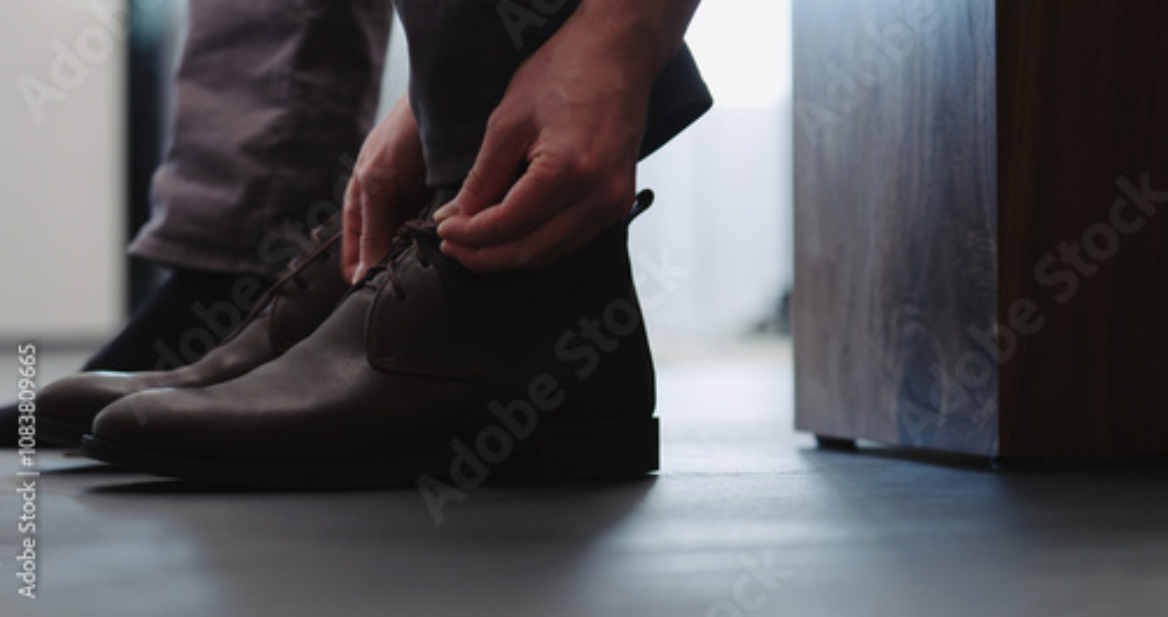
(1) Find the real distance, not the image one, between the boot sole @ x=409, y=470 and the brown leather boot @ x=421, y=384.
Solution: They're about 4.4 centimeters apart.
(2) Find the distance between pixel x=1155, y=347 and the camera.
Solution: 111.5 centimeters or so.
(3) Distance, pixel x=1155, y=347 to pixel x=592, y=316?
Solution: The distance is about 34.2 centimeters.
